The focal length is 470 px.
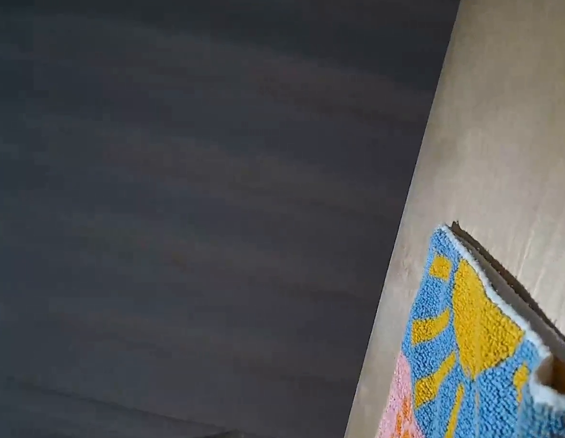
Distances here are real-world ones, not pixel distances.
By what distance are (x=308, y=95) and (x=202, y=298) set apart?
0.562 metres

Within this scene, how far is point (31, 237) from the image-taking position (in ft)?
4.169

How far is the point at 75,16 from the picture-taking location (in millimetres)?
1134

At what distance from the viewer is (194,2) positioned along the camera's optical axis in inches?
42.78

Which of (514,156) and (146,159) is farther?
(146,159)

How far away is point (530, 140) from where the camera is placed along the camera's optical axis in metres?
0.238

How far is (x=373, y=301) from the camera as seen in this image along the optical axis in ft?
3.866

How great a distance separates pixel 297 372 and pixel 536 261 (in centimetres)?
113.2

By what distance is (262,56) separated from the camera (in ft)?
3.565

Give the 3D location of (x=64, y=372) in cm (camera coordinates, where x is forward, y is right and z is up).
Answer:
(135.0, -63.1, -41.7)

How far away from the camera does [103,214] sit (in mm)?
1224

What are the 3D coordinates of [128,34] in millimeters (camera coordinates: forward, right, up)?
(1123, -345, 411)

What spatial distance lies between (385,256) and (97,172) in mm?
718

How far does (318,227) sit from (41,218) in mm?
695

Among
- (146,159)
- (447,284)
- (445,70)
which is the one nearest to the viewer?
(447,284)

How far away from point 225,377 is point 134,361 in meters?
0.252

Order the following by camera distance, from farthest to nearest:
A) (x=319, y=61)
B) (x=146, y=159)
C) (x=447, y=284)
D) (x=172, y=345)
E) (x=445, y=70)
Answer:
(x=172, y=345) → (x=146, y=159) → (x=319, y=61) → (x=445, y=70) → (x=447, y=284)

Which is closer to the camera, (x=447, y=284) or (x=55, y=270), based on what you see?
(x=447, y=284)

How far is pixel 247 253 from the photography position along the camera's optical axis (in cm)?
119.2

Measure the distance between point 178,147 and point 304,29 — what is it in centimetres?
38.6

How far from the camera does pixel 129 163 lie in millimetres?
1185

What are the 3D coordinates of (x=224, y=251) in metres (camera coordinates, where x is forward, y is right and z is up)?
(1.197, -0.148, -0.074)

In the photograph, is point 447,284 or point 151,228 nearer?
point 447,284
